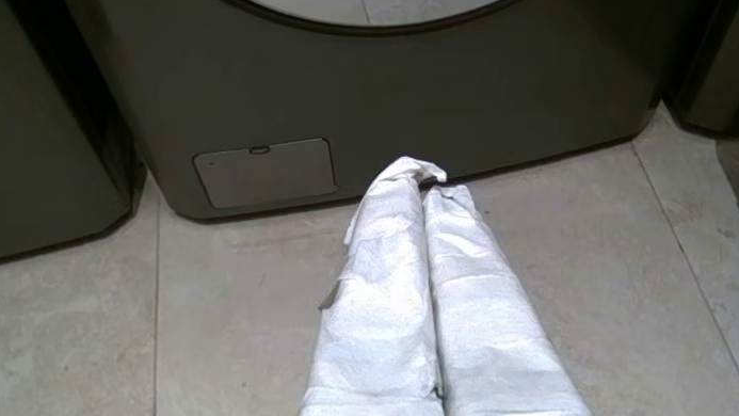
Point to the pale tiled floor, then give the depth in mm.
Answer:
(25, 379), 813 mm

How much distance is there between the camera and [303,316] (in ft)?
2.784

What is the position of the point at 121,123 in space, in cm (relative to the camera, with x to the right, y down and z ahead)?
(-32.5, -11.0, 90.1)

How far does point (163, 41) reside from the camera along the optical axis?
670mm

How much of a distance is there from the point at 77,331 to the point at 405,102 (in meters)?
0.489

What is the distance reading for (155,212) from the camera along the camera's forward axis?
0.943 m

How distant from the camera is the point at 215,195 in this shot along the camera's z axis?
0.875m

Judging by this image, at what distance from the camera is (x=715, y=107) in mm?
933

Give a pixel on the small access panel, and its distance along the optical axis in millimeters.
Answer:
(263, 172), 850 millimeters

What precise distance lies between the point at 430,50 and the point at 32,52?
40.2 cm

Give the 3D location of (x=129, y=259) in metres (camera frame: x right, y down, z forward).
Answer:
(-0.316, 0.068, 0.901)

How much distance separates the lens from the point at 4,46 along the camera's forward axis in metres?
0.664

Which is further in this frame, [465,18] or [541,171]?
[541,171]

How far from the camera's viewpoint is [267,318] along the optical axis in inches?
33.43

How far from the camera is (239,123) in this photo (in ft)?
2.541

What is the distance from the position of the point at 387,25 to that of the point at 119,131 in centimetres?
40.8

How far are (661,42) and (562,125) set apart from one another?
150mm
